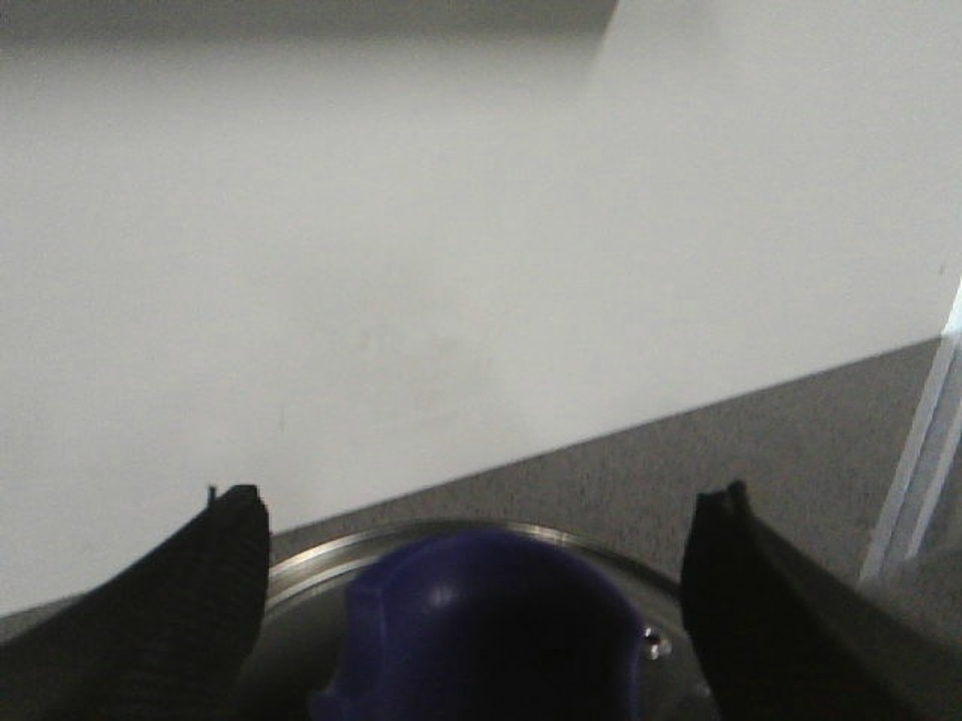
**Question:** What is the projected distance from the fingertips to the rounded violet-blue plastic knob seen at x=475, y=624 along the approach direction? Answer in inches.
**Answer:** approx. 0.7 in

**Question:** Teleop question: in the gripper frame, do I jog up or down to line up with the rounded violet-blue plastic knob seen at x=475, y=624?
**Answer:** down

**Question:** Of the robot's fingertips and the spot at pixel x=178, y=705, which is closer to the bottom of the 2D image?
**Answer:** the spot at pixel x=178, y=705

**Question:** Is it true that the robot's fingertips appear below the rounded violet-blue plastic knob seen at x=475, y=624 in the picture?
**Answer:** no

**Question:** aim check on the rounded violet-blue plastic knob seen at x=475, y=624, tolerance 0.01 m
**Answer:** no

